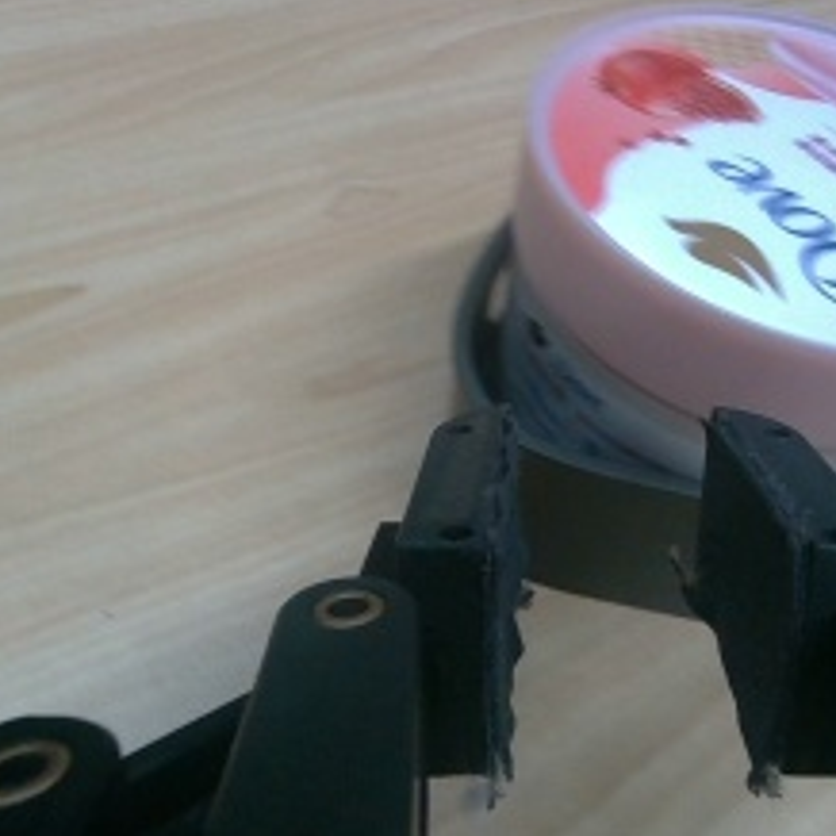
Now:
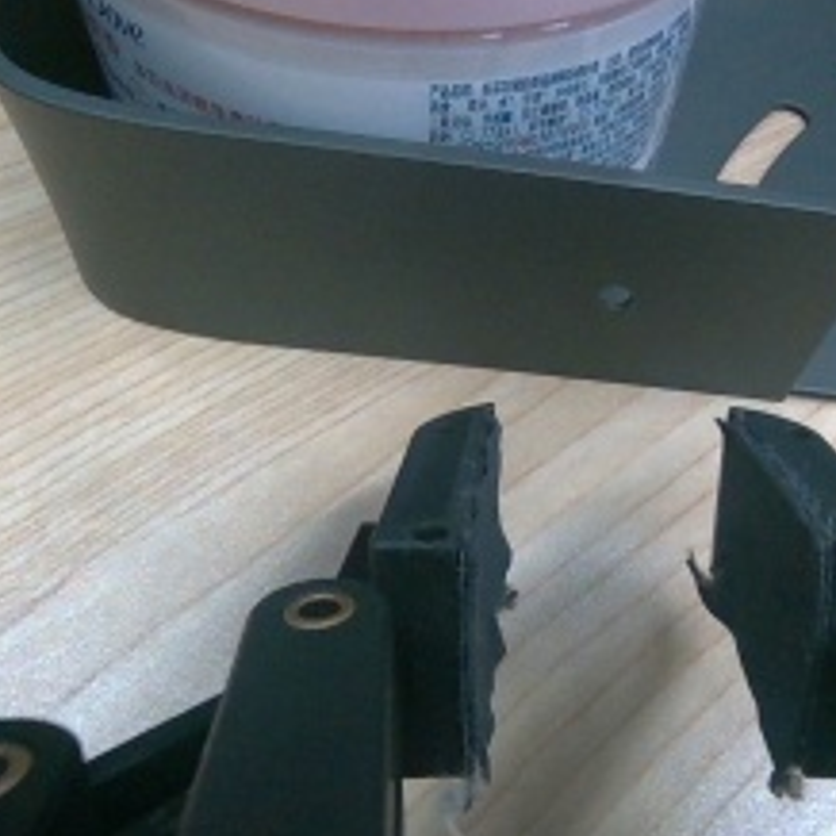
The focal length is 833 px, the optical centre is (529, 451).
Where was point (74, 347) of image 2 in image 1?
hidden
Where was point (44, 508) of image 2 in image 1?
hidden
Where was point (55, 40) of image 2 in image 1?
[484, 361]
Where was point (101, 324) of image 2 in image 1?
hidden
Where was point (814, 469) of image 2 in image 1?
on the gripper
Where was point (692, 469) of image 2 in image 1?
out of view
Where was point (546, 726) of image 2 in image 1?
out of view
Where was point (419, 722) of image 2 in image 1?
on the gripper
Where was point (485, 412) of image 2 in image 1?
on the gripper
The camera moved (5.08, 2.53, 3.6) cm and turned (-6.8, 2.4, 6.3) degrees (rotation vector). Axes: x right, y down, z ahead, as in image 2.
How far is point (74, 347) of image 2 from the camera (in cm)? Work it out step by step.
Match in image 1: hidden, so can't triangulate
Depth by eye ≈ 12.8 cm
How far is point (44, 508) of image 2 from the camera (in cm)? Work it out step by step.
Match in image 1: hidden, so can't triangulate
Depth by eye ≈ 11.4 cm
